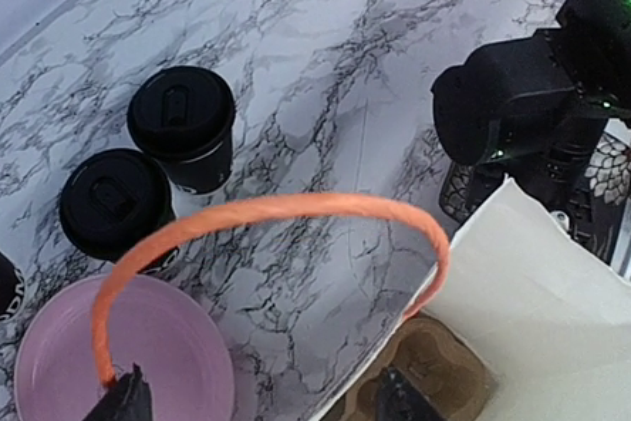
Please estimate how far the pink plate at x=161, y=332 lies ahead of the gripper tips along its pointing axis.
(A) 48.5 cm
(B) 10.8 cm
(C) 102.5 cm
(D) 22.9 cm
(D)
find the forward offset of the black lid at x=114, y=201 from the fingertips along the tool axis
(A) 22.8 cm
(B) 6.1 cm
(C) 11.8 cm
(A)
Find the left/right offset of the black lid at x=114, y=201 relative to the tips of the gripper.
(A) 10.6 cm to the right
(B) 10.6 cm to the left
(B)
quick check: the pink plate left or right of the tool tip
(A) left
(B) right
(A)
